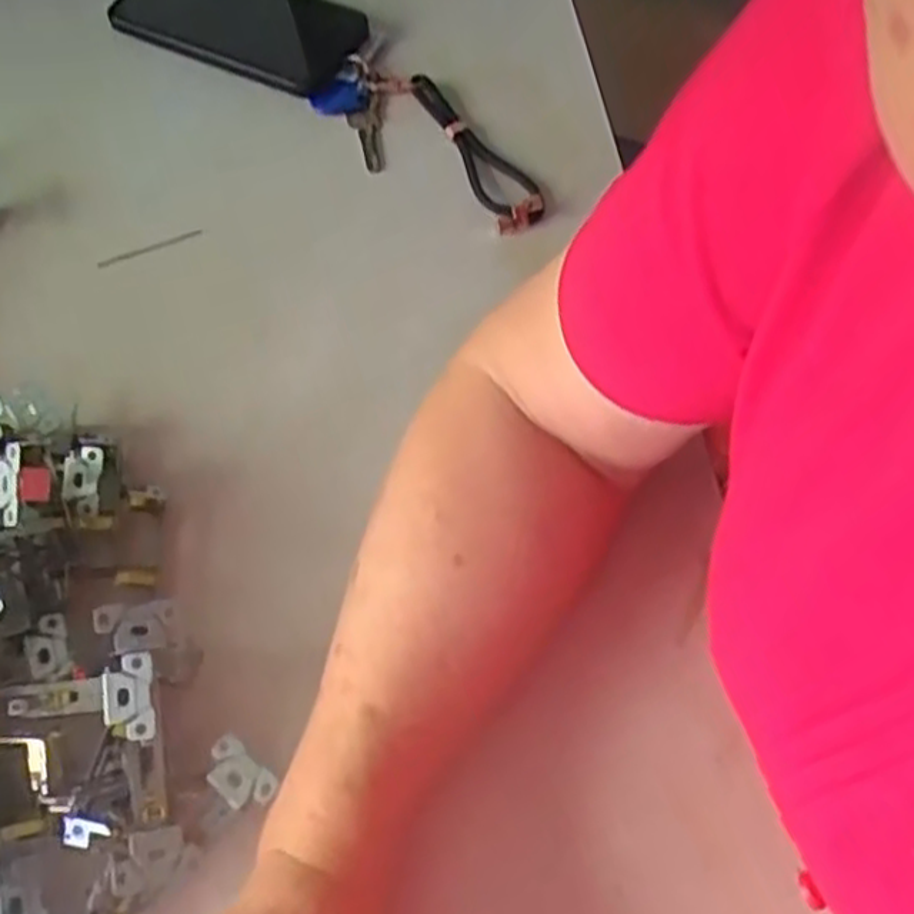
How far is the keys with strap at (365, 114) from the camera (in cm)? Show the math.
Edge pixels: (347, 57), (522, 230)
True size ≈ 14.9 cm
Size in pixels = √((522 − 347)² + (230 − 57)²) = 246 px
Focal length ≈ 920 px
Depth = focal length × true size ÷ size in pixels = 920 × 14.9 ÷ 246 = 55.7 cm
